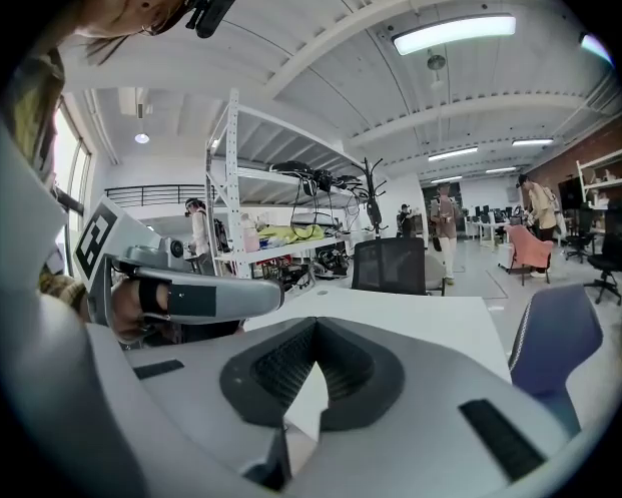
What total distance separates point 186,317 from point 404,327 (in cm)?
53.2

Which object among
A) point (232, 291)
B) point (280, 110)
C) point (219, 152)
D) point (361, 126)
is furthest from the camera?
point (361, 126)

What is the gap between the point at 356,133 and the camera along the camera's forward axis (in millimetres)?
2436

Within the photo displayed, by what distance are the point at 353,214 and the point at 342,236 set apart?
135.2cm

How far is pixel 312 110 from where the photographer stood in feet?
5.769

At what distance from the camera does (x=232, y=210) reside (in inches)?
24.60

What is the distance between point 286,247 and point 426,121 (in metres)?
3.022

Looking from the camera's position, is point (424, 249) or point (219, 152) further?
point (219, 152)

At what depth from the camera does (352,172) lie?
6.420ft

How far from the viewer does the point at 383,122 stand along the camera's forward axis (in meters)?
2.057

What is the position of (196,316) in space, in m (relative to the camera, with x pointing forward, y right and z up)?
(0.083, -0.076, -0.045)

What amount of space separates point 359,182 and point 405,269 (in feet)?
3.707

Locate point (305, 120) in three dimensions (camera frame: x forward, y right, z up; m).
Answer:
(1.793, -0.082, 1.856)

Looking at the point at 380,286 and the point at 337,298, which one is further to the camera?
the point at 380,286

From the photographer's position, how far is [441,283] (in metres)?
1.178

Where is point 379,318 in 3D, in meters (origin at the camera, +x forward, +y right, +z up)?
(0.482, 0.239, -0.245)

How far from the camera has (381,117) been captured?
1.929 m

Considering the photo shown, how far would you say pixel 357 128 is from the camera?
2.269m

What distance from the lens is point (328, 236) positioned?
3.811ft

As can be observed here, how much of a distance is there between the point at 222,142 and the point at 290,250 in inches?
38.32

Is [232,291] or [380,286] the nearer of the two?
[232,291]

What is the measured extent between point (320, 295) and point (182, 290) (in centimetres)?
73.7

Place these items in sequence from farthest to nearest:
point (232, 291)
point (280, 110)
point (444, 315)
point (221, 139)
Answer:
point (280, 110) > point (221, 139) > point (444, 315) > point (232, 291)
